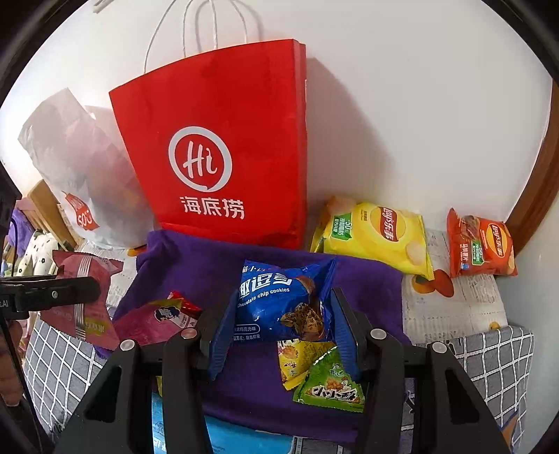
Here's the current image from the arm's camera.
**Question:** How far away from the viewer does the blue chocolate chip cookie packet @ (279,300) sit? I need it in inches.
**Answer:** 4.1 inches.

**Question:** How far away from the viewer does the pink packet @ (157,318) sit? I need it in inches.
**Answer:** 6.6 inches.

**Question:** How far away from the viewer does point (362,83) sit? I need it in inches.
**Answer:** 8.2 inches.

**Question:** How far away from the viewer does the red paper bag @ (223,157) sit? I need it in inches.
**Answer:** 8.2 inches.

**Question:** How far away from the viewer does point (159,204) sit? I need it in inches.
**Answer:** 10.9 inches.

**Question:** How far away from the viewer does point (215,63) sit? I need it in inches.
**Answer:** 5.2 inches.

